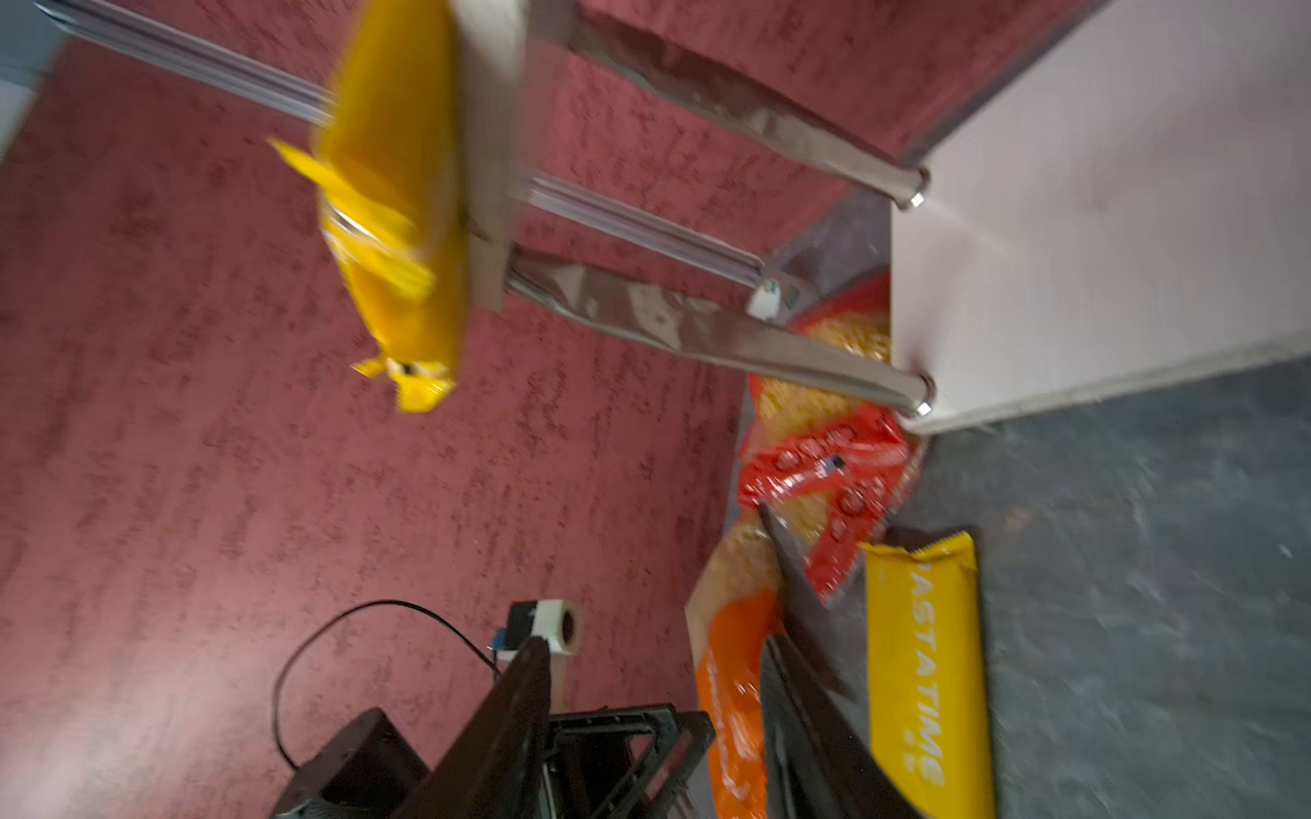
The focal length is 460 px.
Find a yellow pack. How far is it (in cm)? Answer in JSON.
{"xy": [931, 746], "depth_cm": 28.6}
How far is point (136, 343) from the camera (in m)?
0.54
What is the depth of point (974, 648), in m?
0.29
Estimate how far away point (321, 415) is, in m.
0.58
